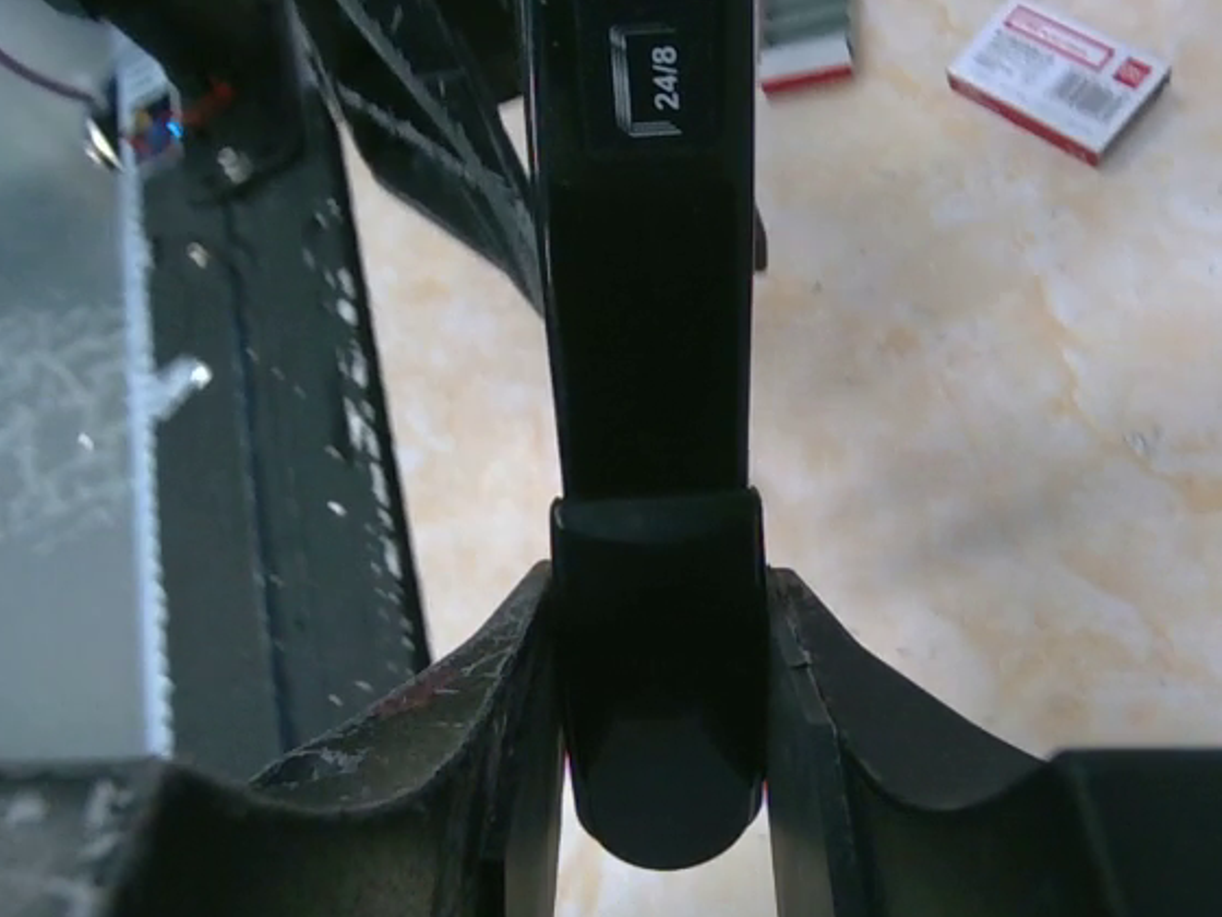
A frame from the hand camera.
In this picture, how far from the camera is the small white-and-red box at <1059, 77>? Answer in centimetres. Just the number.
33.8
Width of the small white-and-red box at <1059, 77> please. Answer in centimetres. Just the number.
4.4
